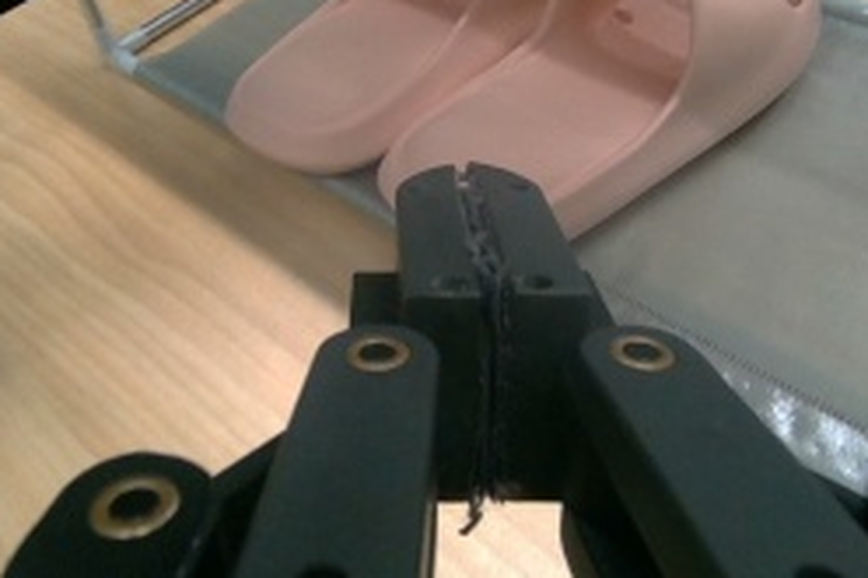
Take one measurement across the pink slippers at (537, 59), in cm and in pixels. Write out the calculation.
Actual size: about 22.8 cm
Edges: (304, 19), (770, 99)
Size in pixels = sqrt((770 - 304)^2 + (99 - 19)^2) = 473 px
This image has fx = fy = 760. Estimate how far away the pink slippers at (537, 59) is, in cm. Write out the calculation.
Distance = focal length * actual size / size in pixels = 760 * 22.8 / 473 = 36.6 cm
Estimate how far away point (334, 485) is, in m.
0.056
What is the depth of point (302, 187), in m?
0.361
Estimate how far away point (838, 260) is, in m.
0.297
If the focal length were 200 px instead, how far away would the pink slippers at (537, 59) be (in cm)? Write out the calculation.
Distance = focal length * actual size / size in pixels = 200 * 22.8 / 473 = 9.6 cm
